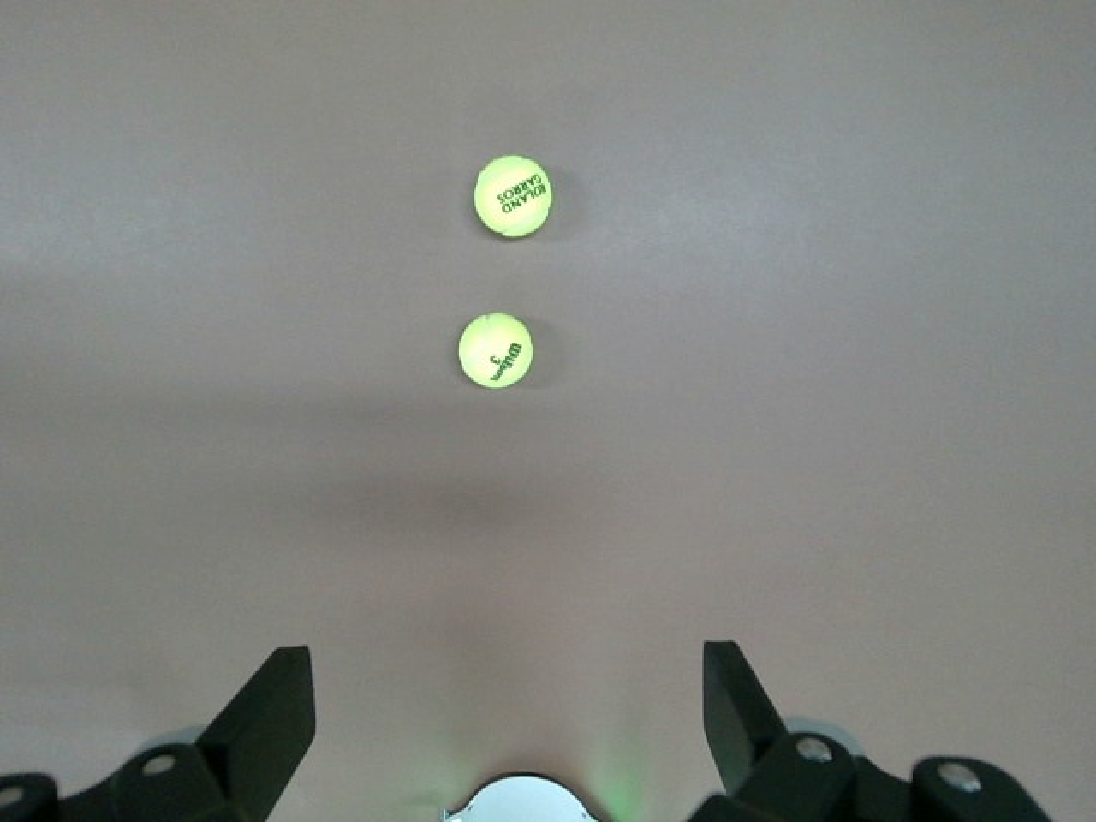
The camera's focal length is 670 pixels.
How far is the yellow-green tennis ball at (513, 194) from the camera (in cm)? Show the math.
Actual span ~ 6.7 cm
Edge pixels: (513, 156), (513, 237)
Apparent span = 237 - 156 = 81 px
Depth = focal length * actual span / apparent span = 670 * 6.7 / 81 = 55.4 cm
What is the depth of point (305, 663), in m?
0.15
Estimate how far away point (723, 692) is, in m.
0.13
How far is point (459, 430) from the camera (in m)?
0.66
